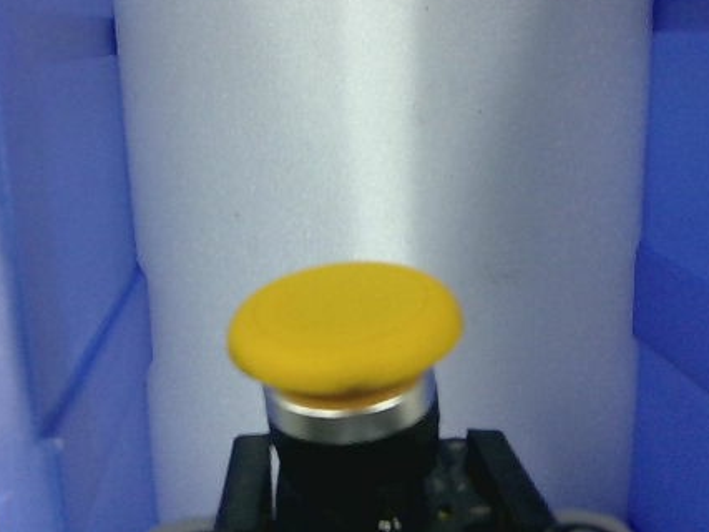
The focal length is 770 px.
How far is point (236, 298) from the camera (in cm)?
26.5
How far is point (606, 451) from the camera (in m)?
0.284
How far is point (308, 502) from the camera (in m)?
0.128
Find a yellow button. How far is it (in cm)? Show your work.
Position in the image: (351, 330)
Edges: (229, 331), (460, 331)
Size in pixels = 460 - 229 = 231 px
Physical size ≈ 4.1 cm
Depth = focal length × physical size / size in pixels = 770 × 4.1 / 231 = 13.7 cm
